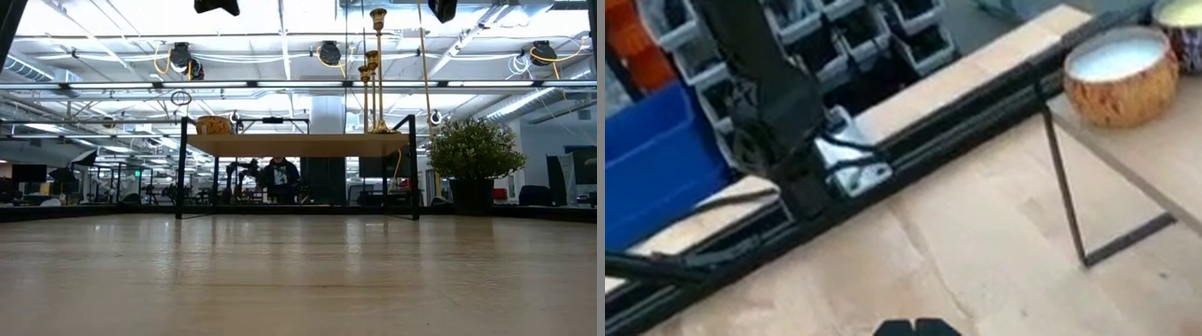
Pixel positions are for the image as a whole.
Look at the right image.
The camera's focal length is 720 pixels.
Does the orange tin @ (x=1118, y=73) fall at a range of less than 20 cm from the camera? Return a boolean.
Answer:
false
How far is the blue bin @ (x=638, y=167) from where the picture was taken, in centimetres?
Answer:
216.6 cm
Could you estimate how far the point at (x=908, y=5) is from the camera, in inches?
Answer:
95.5 in
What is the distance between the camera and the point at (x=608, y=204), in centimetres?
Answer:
214.5 cm
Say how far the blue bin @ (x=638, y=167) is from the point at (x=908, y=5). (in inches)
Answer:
40.2 in
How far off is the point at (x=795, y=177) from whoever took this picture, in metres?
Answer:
0.697 m
